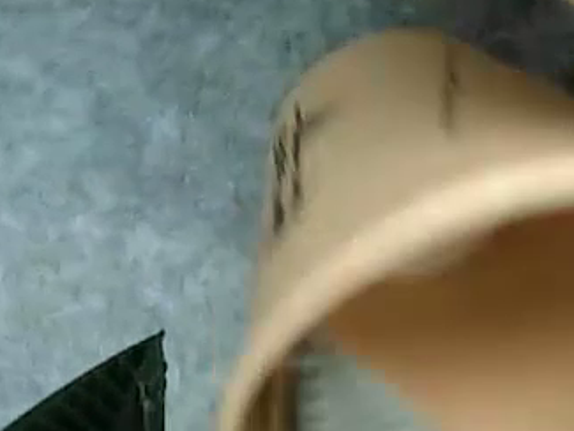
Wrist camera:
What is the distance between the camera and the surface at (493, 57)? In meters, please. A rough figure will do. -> Around 0.16 m.
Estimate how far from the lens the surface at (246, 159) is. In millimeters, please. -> Around 168 mm.
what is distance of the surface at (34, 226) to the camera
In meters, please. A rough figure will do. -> Around 0.17 m.
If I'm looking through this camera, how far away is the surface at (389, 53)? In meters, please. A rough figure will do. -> Around 0.15 m.
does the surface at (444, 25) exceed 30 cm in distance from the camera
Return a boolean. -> False
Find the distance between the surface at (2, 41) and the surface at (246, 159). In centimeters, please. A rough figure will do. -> Around 5 cm.
